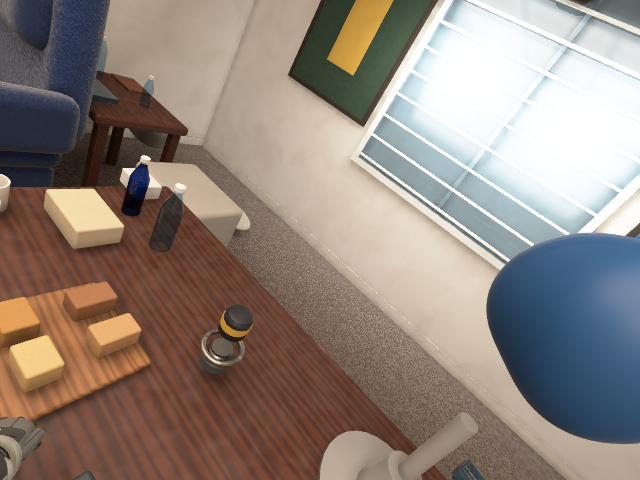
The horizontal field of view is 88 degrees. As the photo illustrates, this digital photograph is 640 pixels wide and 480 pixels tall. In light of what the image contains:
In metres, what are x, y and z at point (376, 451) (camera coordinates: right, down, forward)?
(0.149, 0.558, 0.877)

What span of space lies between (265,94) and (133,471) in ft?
10.584

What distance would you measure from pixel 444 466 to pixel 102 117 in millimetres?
2673

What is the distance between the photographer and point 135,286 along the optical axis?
932mm

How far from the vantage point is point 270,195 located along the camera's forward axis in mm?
3396

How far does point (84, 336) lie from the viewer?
0.737 m

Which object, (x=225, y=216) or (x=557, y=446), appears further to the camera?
(x=557, y=446)

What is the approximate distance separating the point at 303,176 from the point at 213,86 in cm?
139.3

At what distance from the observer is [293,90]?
3.074 meters

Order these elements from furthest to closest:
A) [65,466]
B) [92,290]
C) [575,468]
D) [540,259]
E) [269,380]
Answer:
[575,468] → [269,380] → [92,290] → [65,466] → [540,259]

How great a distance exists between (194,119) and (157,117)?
5.246ft

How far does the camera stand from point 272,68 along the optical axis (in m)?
3.162

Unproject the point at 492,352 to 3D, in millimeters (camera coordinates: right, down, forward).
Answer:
(1289, 840, 2485)

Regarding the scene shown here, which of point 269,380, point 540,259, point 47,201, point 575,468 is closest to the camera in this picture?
point 540,259

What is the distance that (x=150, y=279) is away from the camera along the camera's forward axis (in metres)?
0.977

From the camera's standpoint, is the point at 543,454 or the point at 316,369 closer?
the point at 316,369

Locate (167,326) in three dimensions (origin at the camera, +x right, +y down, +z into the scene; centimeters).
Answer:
(-40.4, 22.9, 88.1)

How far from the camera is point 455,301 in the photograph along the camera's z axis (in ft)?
8.446

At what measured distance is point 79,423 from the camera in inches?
24.59

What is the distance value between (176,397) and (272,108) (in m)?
2.970

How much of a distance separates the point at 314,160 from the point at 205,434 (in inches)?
103.10

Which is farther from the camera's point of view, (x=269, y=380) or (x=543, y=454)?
(x=543, y=454)

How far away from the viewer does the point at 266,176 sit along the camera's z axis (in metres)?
3.388
